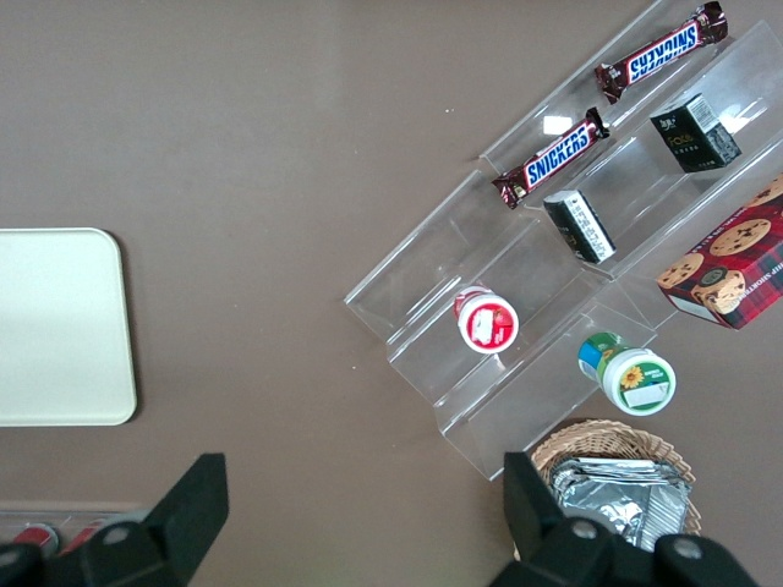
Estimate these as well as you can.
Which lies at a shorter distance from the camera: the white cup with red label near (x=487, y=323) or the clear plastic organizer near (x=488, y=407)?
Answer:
the white cup with red label
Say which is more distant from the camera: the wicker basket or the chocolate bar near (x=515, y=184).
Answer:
the wicker basket
